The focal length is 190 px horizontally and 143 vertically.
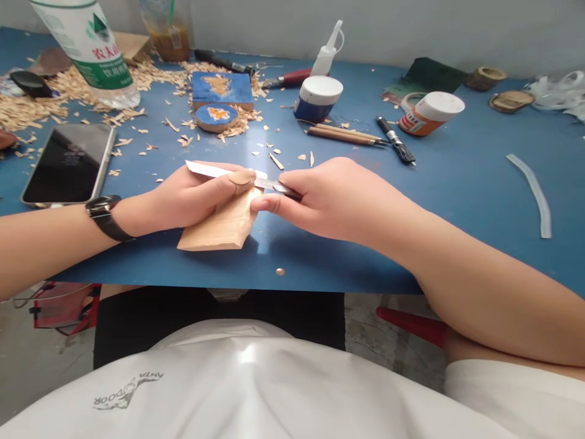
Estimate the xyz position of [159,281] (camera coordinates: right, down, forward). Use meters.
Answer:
(-0.144, 0.090, 0.180)

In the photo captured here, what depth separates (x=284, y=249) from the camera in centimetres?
23.1

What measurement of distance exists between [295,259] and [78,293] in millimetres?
1273

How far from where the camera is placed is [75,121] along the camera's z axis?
0.741 ft

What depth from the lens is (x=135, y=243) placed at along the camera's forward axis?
6.86 inches

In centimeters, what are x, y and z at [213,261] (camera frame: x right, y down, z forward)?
(-8.9, 6.3, 19.9)

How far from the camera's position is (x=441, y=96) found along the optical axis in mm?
361

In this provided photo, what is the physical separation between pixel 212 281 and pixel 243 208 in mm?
123

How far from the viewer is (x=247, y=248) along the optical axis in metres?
0.217

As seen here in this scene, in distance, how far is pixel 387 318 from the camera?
1152mm

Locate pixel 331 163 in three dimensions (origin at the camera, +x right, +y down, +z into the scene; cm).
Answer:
(3.0, -5.9, 16.3)

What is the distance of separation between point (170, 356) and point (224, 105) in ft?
1.518

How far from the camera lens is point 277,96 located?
0.355 meters

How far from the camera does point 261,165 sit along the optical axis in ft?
0.901

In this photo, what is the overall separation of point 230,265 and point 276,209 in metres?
0.106

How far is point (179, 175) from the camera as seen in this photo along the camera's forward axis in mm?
155

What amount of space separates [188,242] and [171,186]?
72mm
